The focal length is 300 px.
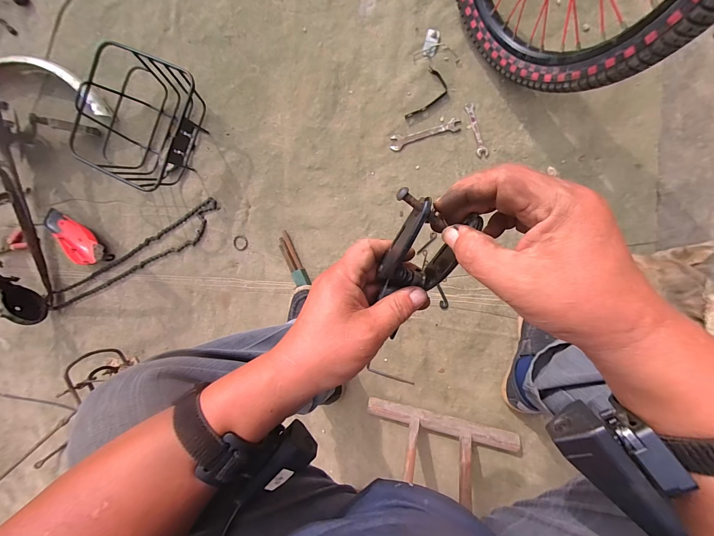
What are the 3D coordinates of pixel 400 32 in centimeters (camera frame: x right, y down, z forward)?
(9.2, -50.2, 64.6)

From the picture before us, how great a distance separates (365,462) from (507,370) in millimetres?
389

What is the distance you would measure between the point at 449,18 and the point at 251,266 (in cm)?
68.8

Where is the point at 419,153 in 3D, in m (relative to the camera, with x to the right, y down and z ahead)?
(0.136, -0.249, 0.659)

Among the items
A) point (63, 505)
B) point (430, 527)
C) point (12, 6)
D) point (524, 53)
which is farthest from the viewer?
point (12, 6)

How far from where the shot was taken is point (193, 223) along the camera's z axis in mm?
729

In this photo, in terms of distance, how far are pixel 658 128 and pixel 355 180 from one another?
1.964ft

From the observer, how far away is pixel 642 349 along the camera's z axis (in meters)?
0.16

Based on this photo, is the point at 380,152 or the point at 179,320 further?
the point at 179,320

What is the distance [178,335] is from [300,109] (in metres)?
0.63

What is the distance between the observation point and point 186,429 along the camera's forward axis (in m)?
0.21

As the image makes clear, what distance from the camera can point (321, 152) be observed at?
2.250ft

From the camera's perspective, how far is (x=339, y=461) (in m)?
0.72

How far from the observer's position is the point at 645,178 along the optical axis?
1.947ft

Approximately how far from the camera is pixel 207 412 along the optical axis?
0.21m

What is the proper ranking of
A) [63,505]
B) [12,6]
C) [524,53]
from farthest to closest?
[12,6], [524,53], [63,505]

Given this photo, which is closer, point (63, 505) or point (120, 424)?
point (63, 505)

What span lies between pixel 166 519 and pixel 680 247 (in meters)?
0.86

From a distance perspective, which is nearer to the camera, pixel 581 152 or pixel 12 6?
pixel 581 152

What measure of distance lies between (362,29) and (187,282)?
712 mm

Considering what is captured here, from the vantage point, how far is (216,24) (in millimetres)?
693

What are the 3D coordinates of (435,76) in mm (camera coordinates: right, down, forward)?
(164, -403, 637)

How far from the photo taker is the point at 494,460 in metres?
0.65
